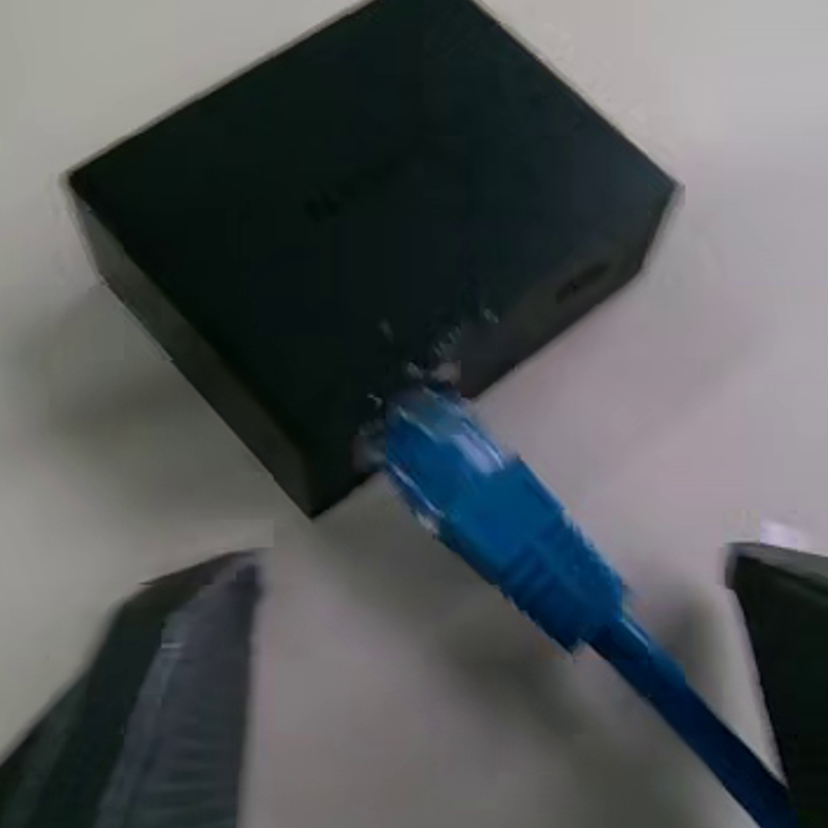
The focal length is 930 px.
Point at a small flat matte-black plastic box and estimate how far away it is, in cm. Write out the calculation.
Location: (377, 207)
Opposite edges: (172, 362), (555, 72)
Size in pixels = sqrt((555 - 172)^2 + (362 - 72)^2) = 480 px
Physical size: about 5.9 cm
Distance from the camera = focal length * physical size / size in pixels = 930 * 5.9 / 480 = 11.4 cm
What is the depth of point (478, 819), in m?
0.099
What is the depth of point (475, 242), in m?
0.106
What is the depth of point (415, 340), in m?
0.101
